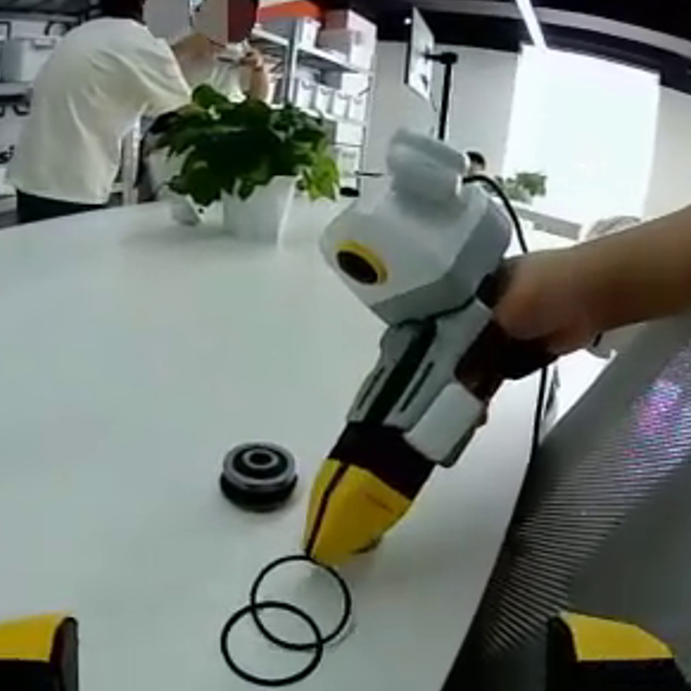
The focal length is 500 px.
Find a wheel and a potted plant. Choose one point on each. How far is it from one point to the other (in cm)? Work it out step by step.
Wheel: at (262, 476), depth ≈ 27.3 cm
Potted plant: at (241, 150), depth ≈ 83.9 cm
Offset in the image plane ≈ 51.6 cm
Depth offset = 83.9 - 27.3 = 56.6 cm
Distance = sqrt(offset in the image plane^2 + depth offset^2) = sqrt(51.6^2 + 56.6^2) = 76.6 cm
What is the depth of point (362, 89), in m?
4.674
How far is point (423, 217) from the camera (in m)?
0.207
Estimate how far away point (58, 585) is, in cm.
20.3
